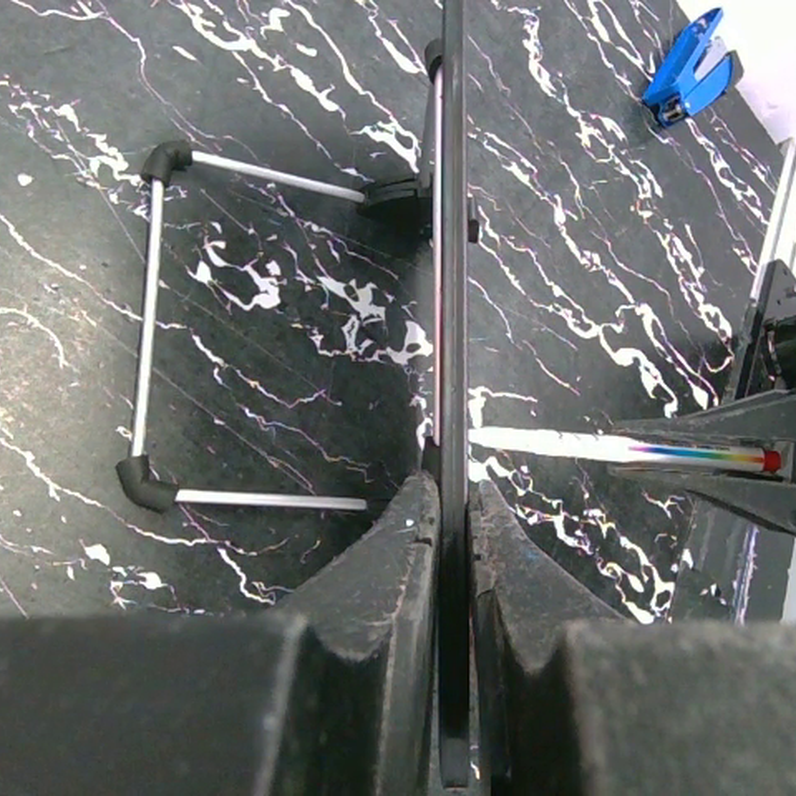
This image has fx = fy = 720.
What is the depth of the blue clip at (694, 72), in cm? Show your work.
Real span: about 5.9 cm
Endpoints: (671, 44), (716, 98)
Apparent span = sqrt((716 - 671)^2 + (98 - 44)^2) = 70 px
Distance = focal length * real span / apparent span = 720 * 5.9 / 70 = 60.7 cm
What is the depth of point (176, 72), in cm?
32.4
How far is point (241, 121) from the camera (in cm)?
33.9
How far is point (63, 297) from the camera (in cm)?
27.3
